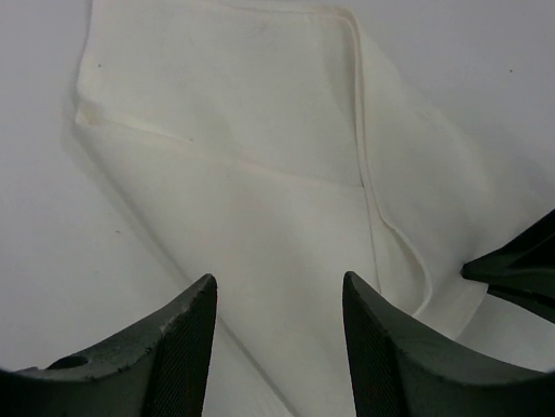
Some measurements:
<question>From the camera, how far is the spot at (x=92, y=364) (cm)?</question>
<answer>7.4</answer>
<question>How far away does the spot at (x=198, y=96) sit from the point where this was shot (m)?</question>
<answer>0.300</answer>
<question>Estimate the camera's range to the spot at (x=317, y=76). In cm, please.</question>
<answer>32.8</answer>
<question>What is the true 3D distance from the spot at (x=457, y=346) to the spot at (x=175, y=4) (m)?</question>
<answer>0.325</answer>
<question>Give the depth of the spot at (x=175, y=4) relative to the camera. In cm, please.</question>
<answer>32.9</answer>
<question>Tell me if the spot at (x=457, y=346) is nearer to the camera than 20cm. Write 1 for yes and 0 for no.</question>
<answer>1</answer>
